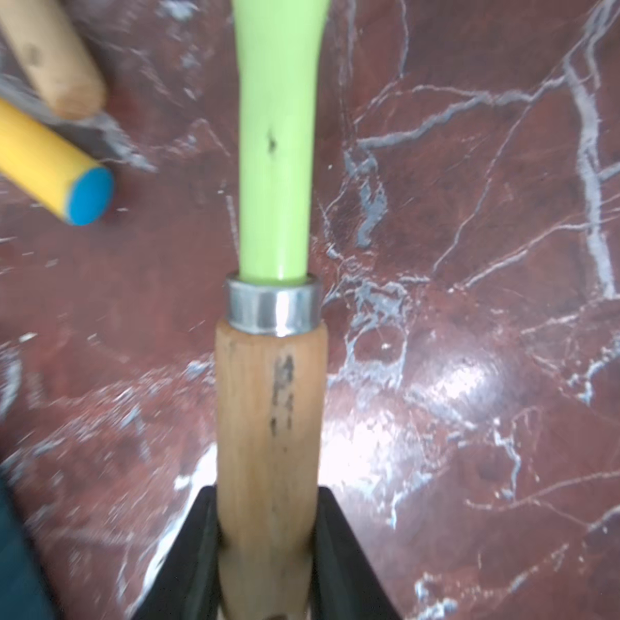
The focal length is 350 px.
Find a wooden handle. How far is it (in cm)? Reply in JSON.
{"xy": [269, 371], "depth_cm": 6.2}
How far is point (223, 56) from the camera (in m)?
0.142
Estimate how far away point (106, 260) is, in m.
0.161
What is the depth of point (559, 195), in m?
0.132
